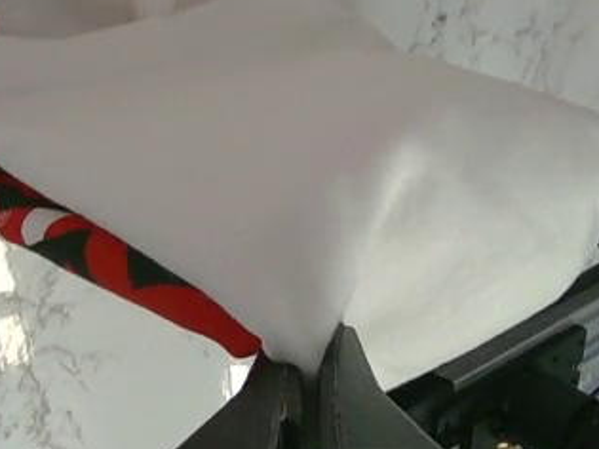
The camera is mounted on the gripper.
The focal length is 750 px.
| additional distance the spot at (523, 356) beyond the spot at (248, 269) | 0.453 meters |
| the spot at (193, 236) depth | 0.150 meters |
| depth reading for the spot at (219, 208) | 0.153 meters |
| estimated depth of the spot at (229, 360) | 0.399 meters |
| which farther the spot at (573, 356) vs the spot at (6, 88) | the spot at (573, 356) |
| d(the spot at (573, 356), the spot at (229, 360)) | 0.375 meters |
